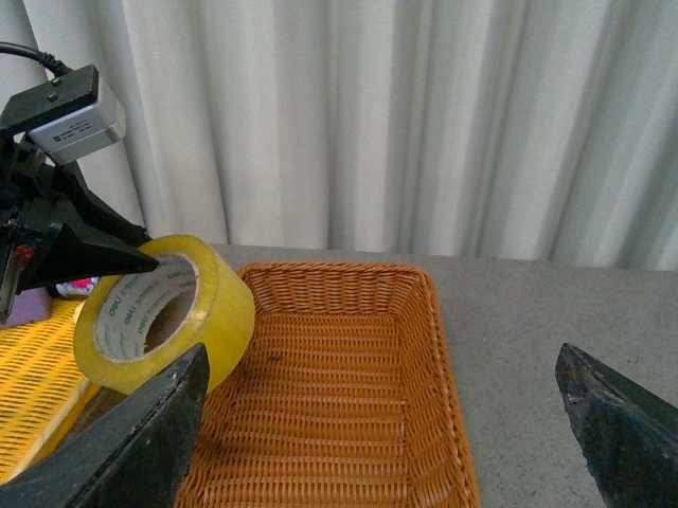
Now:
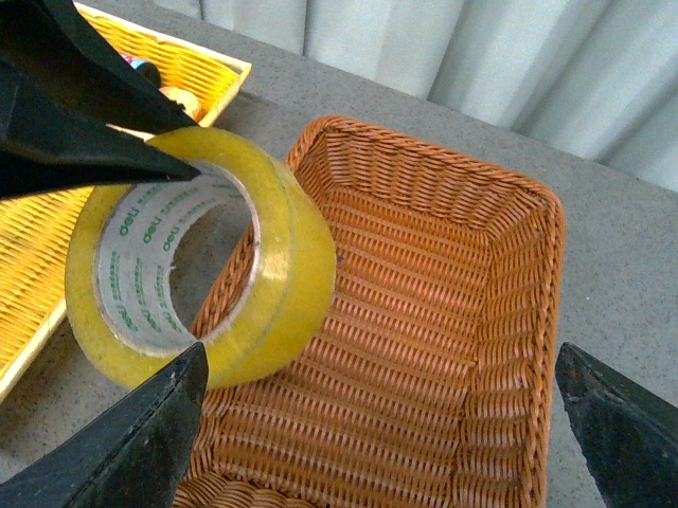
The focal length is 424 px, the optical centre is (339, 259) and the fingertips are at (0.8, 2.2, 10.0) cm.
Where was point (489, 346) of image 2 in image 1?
[410, 383]
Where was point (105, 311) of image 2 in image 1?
[103, 352]
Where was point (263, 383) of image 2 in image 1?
[231, 461]
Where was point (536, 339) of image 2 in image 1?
[435, 357]
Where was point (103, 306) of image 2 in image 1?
[102, 350]
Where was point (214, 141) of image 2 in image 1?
[165, 239]
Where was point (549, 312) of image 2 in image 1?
[439, 338]
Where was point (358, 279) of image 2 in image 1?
[297, 368]
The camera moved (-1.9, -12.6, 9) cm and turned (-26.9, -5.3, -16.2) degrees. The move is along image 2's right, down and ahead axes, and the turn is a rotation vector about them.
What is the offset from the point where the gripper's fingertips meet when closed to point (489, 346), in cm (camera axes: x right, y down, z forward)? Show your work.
Match in image 1: (410, 383)
Lens distortion: small
With the camera's turn undone = (410, 383) rotated by (26.9, 5.3, 16.2) degrees = (439, 203)
Disparity in y = 203 - 346 = -143 px
Pixels from centre = 203 - 259 = -56 px
Depth = (focal length × move down - pixels from centre × move ahead) / disparity = (424 × (-12.6) - (-56) × 9) / (-143) = (-5342.4 - (-504)) / (-143) = -4838.4 / (-143) = 33.8 cm
Right of the camera ≈ 12.1 cm
Down from the camera ≈ 7.0 cm
Offset = (right, down, depth) - fingertips = (12.1, 7.0, 33.8) - (0.8, 2.2, 10.0) = (11.3, 4.8, 23.8) cm
Between the fingers? no
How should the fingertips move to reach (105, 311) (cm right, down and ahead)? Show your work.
Match in image 1: (103, 352)
Lens distortion: small
With the camera's turn undone = (103, 352) rotated by (26.9, 5.3, 16.2) degrees = (155, 87)
Disparity in y = 87 - 311 = -224 px
Pixels from centre = 87 - 259 = -172 px
Depth = (focal length × move down - pixels from centre × move ahead) / disparity = (424 × (-12.6) - (-172) × 9) / (-224) = (-5342.4 - (-1548)) / (-224) = -3794.4 / (-224) = 16.9 cm
Right of the camera ≈ -9.5 cm
Down from the camera ≈ 2.1 cm
Offset = (right, down, depth) - fingertips = (-9.5, 2.1, 16.9) - (0.8, 2.2, 10.0) = (-10.3, -0.1, 6.9) cm
Between the fingers? no
